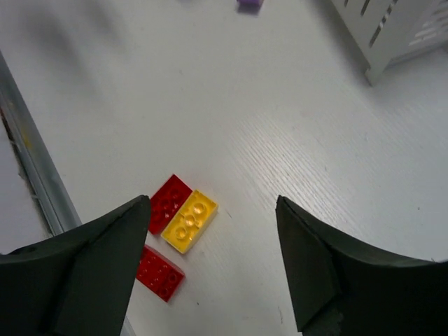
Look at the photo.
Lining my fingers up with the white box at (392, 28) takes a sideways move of 16.6 centimetres to the right.
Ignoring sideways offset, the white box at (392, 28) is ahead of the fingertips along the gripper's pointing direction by 19.0 centimetres.
